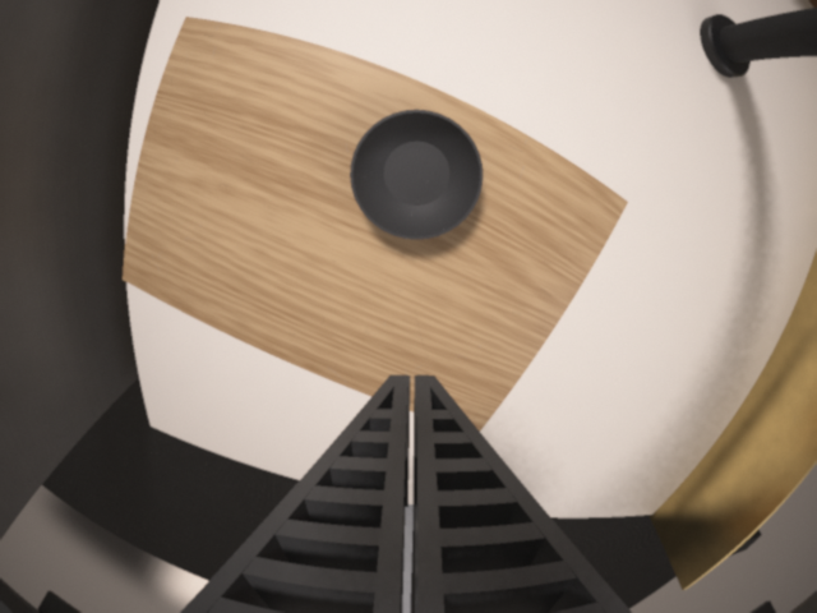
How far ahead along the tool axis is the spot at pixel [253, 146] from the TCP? The spot at pixel [253, 146] is 30.0cm ahead.
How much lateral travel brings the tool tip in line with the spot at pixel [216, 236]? Something like 24.1cm left.
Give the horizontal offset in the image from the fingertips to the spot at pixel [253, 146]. 17.9cm left to line up with the spot at pixel [253, 146].
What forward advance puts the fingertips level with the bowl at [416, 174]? 29.5cm more.
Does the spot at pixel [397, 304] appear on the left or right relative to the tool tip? Should be left.
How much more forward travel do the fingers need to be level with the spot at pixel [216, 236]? Still 30.5cm.
